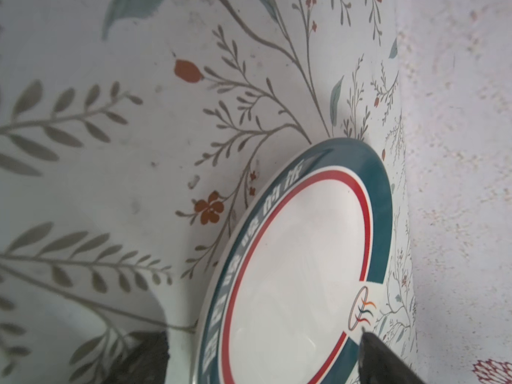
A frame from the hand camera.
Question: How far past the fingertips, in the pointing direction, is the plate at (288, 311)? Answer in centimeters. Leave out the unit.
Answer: 4.1

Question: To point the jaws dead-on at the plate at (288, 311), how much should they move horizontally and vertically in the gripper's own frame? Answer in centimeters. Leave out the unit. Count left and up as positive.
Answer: -1.7, -2.9

